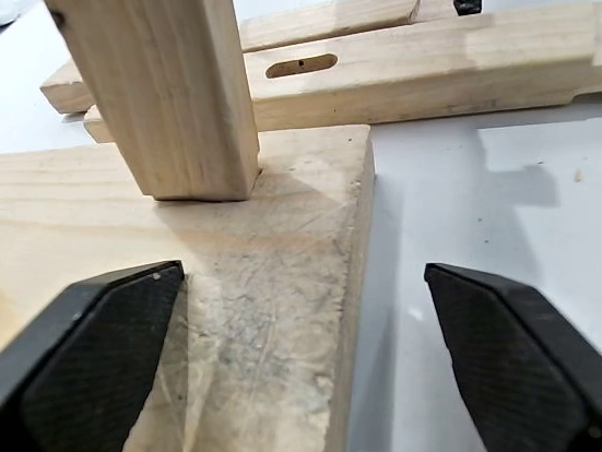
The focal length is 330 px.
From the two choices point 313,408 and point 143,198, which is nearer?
point 313,408

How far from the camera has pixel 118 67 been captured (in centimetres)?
8.5

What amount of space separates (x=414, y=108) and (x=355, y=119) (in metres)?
0.03

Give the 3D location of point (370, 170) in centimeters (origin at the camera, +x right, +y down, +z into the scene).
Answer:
(2.5, -2.0, 12.0)

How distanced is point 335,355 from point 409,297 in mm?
43

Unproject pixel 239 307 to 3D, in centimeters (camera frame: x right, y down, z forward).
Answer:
(-1.6, 2.2, 8.6)

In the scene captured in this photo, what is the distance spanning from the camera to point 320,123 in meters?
0.16

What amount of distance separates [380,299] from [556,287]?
5.1cm

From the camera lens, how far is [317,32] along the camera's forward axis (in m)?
0.17

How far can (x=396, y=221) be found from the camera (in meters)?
0.12

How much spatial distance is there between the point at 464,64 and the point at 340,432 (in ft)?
0.44

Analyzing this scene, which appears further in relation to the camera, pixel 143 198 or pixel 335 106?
pixel 335 106

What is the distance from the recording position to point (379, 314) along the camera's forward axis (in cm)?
10.4

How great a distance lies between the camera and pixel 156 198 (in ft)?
0.37

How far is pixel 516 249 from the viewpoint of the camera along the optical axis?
10.8 cm

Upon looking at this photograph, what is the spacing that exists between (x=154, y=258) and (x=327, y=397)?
2.66 inches

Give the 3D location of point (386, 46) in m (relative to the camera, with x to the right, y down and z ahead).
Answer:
(0.037, -0.078, 0.150)

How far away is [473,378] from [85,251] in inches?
4.69

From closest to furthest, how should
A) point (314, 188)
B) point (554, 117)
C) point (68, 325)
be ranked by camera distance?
1. point (68, 325)
2. point (314, 188)
3. point (554, 117)

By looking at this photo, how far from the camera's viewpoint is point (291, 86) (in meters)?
0.15

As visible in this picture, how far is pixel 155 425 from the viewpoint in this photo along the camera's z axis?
73 millimetres

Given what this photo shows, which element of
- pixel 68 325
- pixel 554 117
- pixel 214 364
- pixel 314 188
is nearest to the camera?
pixel 68 325

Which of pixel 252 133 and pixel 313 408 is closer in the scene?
pixel 313 408
